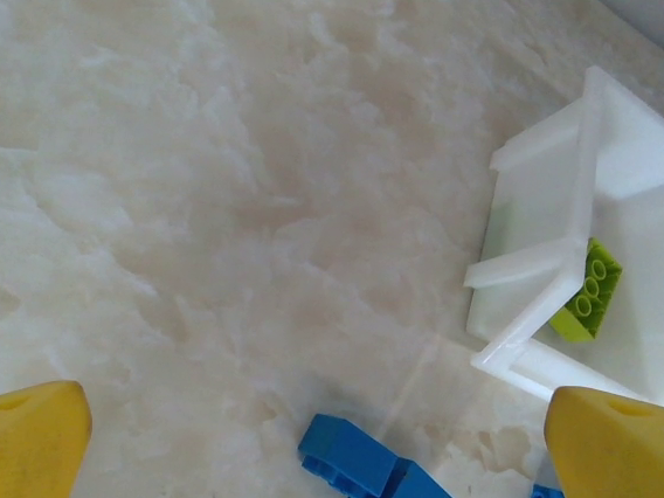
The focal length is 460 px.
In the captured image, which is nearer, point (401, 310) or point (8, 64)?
point (8, 64)

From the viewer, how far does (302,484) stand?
216mm

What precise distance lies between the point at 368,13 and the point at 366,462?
27.8 cm

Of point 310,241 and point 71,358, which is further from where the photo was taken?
point 310,241

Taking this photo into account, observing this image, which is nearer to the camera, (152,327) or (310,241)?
(152,327)

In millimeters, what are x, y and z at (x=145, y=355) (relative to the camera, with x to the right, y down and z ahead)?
(-82, 47, 201)

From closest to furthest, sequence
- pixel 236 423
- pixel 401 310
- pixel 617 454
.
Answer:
pixel 617 454
pixel 236 423
pixel 401 310

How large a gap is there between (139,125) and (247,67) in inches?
2.87

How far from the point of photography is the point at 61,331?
0.619 ft

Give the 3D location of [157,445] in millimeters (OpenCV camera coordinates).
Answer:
(-75, 84, 194)

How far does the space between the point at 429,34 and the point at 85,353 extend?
0.30 m

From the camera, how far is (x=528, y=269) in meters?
0.24

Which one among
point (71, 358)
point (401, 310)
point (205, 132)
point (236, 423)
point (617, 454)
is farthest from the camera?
point (401, 310)

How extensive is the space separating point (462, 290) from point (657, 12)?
0.40m

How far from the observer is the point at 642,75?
1.470 ft

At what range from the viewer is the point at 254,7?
272 millimetres

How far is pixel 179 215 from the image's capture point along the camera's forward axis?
0.729 feet

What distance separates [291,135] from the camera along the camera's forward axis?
262 mm

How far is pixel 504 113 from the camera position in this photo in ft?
1.14

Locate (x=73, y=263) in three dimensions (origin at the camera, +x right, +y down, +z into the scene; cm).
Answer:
(-11.4, 0.6, 19.7)

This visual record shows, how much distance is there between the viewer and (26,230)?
192mm

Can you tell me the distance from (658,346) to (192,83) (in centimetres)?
30.7

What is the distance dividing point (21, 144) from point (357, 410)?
8.03 inches
